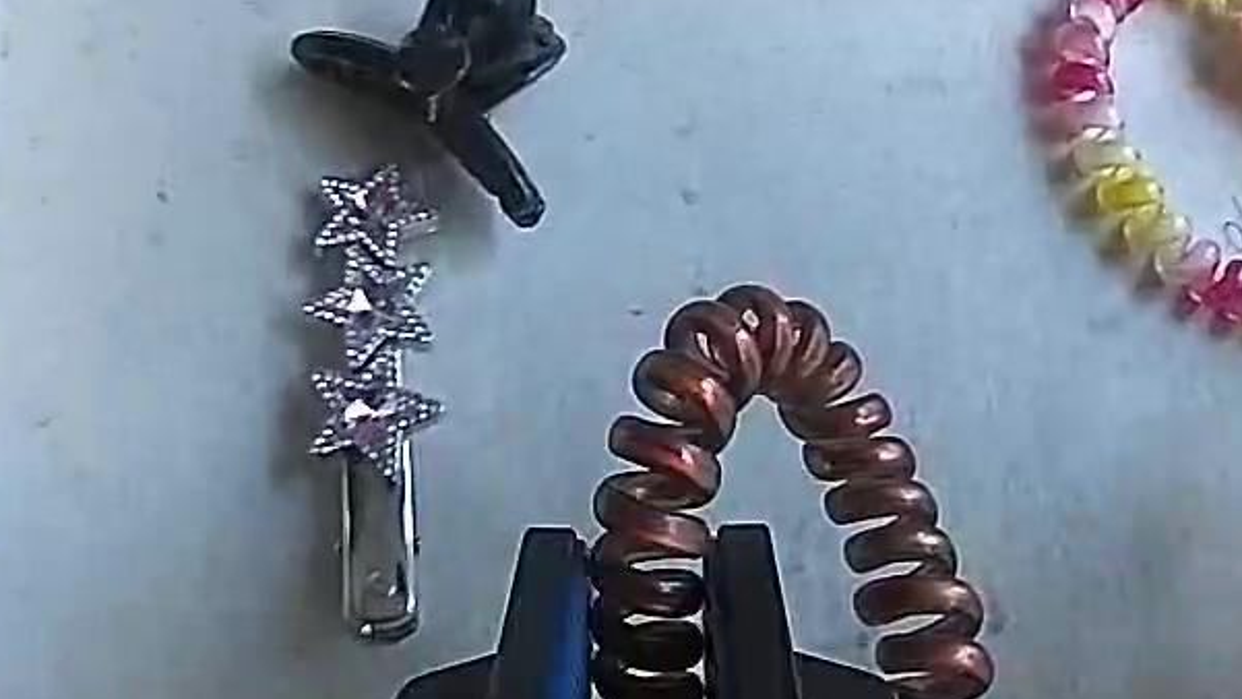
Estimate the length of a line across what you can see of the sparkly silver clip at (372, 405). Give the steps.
Physical span ≈ 6.1 cm
Edge pixels: (367, 177), (378, 640)
Apparent span = √((378 - 367)² + (640 - 177)²) = 463 px
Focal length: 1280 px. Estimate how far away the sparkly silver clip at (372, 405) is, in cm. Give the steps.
Depth = focal length · physical span / apparent span = 1280 · 6.1 / 463 = 16.9 cm
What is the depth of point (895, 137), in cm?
18.5
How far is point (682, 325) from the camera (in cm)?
12.6
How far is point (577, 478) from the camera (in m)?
0.161
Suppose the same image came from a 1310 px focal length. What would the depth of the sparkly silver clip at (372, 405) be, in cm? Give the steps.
Depth = focal length · physical span / apparent span = 1310 · 6.1 / 463 = 17.3 cm
